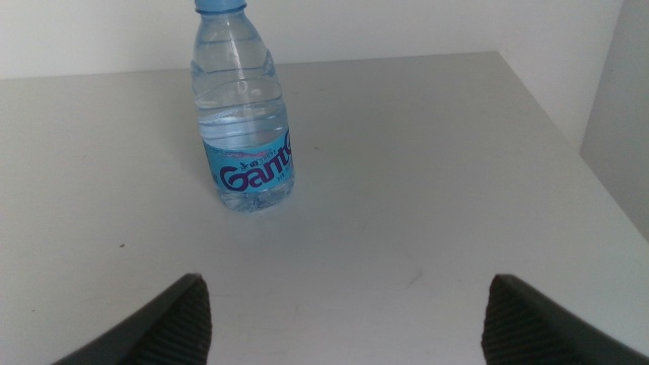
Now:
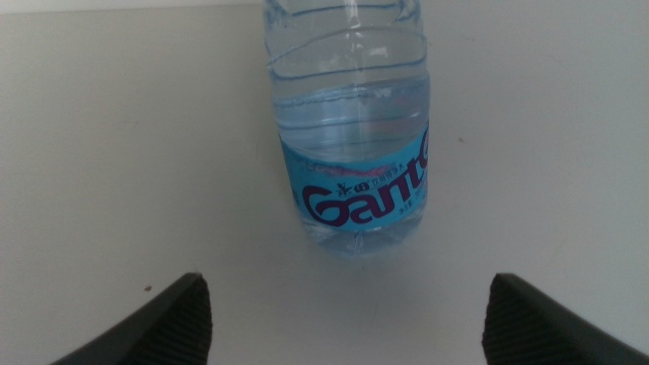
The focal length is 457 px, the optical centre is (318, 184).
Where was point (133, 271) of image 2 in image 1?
[108, 239]
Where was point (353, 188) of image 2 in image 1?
[249, 164]
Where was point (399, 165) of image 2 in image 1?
[273, 150]
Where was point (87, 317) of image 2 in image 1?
[82, 267]
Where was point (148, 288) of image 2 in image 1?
[122, 245]
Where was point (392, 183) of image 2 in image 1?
[271, 161]
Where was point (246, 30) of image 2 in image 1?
[158, 85]
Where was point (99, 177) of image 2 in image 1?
[64, 191]
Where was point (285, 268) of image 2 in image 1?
[211, 224]
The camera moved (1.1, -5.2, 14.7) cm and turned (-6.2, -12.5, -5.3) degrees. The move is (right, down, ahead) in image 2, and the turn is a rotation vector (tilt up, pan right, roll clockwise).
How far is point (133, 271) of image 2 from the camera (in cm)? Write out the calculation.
In image 1: (108, 239)
Lens distortion: small
With the camera's turn undone = (108, 239) rotated by (6.2, 12.5, 5.3) degrees = (218, 173)
Disparity in y = 173 - 271 = -98 px
Pixels from centre = 173 - 184 = -11 px
Depth = (focal length × move down - pixels from centre × move ahead) / disparity = (457 × (-5.2) - (-11) × 14.7) / (-98) = (-2376.4 - (-161.7)) / (-98) = -2214.7 / (-98) = 22.6 cm
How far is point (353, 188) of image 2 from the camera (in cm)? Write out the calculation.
In image 1: (249, 164)
Lens distortion: small
With the camera's turn undone = (249, 164) rotated by (6.2, 12.5, 5.3) degrees = (353, 113)
Disparity in y = 113 - 188 = -75 px
Pixels from centre = 113 - 184 = -71 px
Depth = (focal length × move down - pixels from centre × move ahead) / disparity = (457 × (-5.2) - (-71) × 14.7) / (-75) = (-2376.4 - (-1043.7)) / (-75) = -1332.7 / (-75) = 17.8 cm
